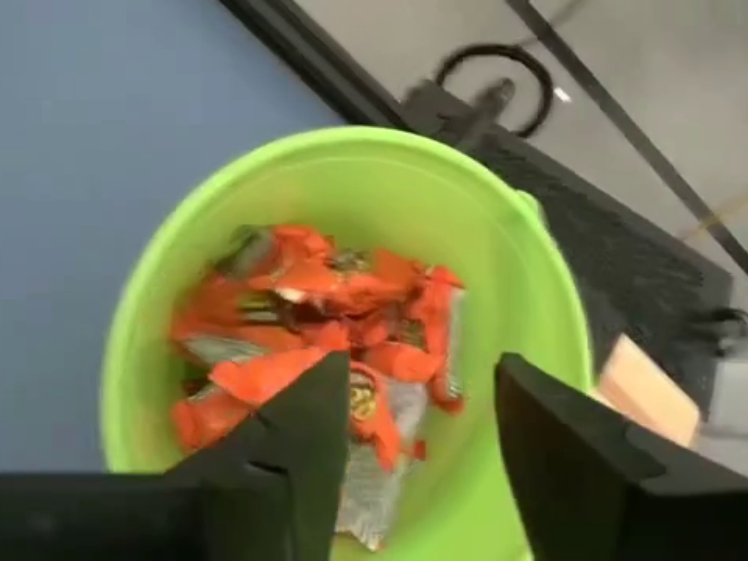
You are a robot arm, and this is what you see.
> Give the along-axis distance from the fingertip plane to the lime green basket at pixel (346, 155). I need it in cm. Tell me briefly.
Around 6.4 centimeters forward.
> For the lime green basket at pixel (346, 155), what's the left/right correction for the gripper (cm)? Tell me briefly.
About 2.1 centimeters left.
> If I want the jaws centered on the lime green basket at pixel (346, 155) vertically in the wrist view, how far up or down do I go (cm)? Answer in a sentence.
Nudge it 3.8 centimeters up.
